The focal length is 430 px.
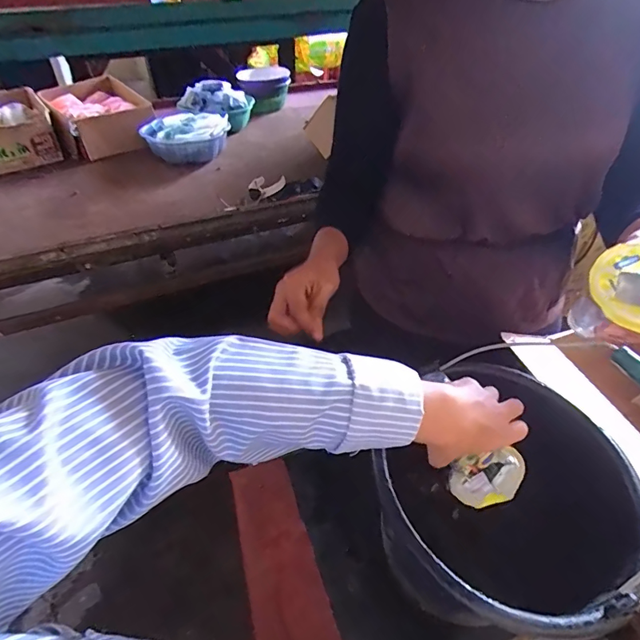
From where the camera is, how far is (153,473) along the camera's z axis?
245mm

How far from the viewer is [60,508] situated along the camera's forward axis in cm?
20.3

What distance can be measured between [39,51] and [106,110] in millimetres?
557

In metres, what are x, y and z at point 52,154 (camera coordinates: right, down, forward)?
(-0.784, -0.484, 1.260)

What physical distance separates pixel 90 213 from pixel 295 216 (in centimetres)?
53.5

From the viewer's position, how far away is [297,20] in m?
1.02

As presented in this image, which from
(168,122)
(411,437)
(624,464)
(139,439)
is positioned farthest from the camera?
(168,122)

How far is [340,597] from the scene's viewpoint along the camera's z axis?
1.853ft

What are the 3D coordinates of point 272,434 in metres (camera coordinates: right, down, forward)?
(-0.032, 0.078, 0.293)

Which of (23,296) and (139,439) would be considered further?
(23,296)

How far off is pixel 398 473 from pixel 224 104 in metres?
1.36

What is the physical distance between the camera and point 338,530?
61.2 cm

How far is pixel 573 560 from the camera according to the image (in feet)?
1.79

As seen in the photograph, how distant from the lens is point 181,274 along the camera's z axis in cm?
109.2

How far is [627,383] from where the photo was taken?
0.73 m

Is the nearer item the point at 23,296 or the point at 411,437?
the point at 411,437

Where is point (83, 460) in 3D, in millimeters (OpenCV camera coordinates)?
(-123, 73, 222)

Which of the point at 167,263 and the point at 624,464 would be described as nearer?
the point at 624,464

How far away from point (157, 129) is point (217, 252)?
56.2cm

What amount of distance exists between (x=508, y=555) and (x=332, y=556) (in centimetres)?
23.9

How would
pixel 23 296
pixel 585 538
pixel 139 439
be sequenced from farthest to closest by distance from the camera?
pixel 23 296 → pixel 585 538 → pixel 139 439

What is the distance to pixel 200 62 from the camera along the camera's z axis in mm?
2082

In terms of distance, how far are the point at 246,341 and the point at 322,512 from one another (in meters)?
0.43
